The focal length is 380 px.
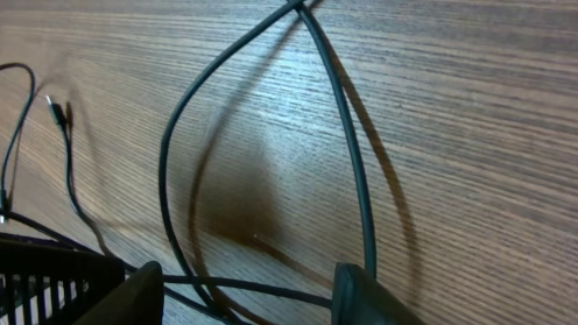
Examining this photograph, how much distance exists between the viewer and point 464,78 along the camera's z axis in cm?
14.2

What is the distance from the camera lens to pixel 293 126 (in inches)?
6.88

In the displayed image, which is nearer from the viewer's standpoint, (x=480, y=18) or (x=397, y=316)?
(x=397, y=316)

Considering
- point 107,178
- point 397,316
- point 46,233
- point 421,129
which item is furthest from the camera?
point 46,233

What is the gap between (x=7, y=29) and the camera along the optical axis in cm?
33.4

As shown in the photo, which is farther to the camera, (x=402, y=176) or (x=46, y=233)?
(x=46, y=233)

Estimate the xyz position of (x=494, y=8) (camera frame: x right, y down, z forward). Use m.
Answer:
(0.073, -0.055, 0.138)

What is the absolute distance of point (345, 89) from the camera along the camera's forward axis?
16.3cm

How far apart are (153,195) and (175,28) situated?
0.329ft

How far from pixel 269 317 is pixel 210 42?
5.66 inches

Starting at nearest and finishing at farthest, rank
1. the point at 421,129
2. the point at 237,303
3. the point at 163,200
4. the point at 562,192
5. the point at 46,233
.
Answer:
the point at 562,192 < the point at 421,129 < the point at 237,303 < the point at 163,200 < the point at 46,233

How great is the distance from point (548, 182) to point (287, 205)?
96 mm

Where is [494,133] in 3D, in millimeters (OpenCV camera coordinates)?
(70, -10, 136)

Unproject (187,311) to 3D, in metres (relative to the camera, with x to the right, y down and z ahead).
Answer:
(-0.054, 0.078, 0.198)

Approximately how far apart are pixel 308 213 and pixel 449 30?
9.1 cm

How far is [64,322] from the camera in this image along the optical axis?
13.2 cm

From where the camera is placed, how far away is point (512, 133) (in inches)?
5.26

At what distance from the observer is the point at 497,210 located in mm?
135

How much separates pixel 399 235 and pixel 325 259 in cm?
3.2

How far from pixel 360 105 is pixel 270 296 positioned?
3.70 inches

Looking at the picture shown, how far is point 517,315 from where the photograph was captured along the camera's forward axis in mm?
130

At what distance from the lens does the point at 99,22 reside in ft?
0.844

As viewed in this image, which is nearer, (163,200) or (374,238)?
(374,238)
